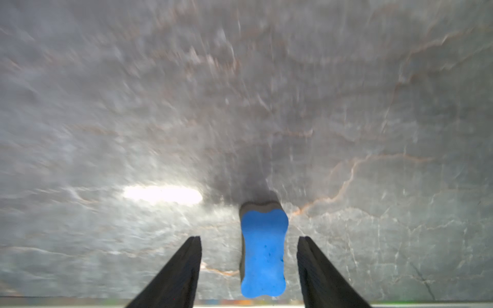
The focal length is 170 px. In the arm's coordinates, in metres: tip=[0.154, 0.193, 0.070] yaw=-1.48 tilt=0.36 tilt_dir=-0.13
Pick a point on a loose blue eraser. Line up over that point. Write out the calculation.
Loose blue eraser: pixel (262, 253)
Going straight down, the gripper lands at: (244, 211)
Gap right in the image ≈ 0.015 m
Gap up in the image ≈ -0.032 m
Image right, in the arm's axes = (cos(yaw), sin(yaw)) = (cos(-1.48), sin(-1.48)) = (0.091, -0.996)
Image up, in the arm's axes = (-sin(yaw), cos(yaw)) = (0.996, 0.091)
Move = gap right * image right + gap up * image up = 0.015 * (0.091, -0.996) + (-0.032) * (0.996, 0.091) = (-0.031, -0.018) m
New position = tip + move = (0.154, 0.193) + (-0.031, -0.018) = (0.123, 0.175) m
Length of the move = sqrt((-0.031)^2 + (-0.018)^2) = 0.036 m
Already lined up (within 0.02 m)? 0.036 >= 0.02, so no
